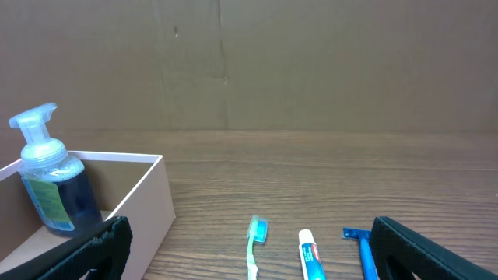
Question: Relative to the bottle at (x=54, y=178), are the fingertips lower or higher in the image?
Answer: In the image, the fingertips appear lower than the bottle at (x=54, y=178).

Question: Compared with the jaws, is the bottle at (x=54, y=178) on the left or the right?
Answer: That's left.

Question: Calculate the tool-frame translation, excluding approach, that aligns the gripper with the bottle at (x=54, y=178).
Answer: It's 22.6 cm left and 9.3 cm down.

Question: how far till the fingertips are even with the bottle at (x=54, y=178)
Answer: Around 17.4 cm to go.

